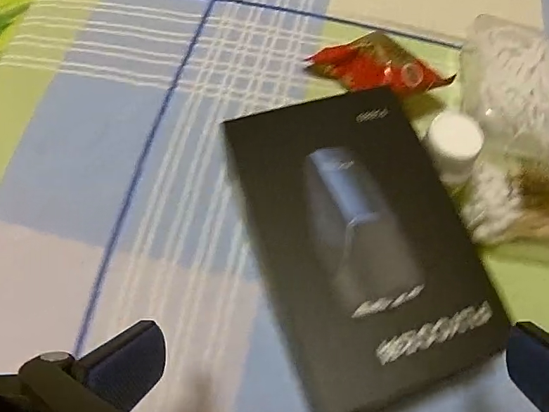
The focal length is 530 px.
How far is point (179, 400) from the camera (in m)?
0.197
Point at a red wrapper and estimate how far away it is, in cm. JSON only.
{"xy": [371, 62], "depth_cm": 26.2}
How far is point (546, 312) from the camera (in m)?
0.235
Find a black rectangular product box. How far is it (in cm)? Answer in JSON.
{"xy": [383, 297], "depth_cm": 18.4}
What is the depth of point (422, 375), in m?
0.171
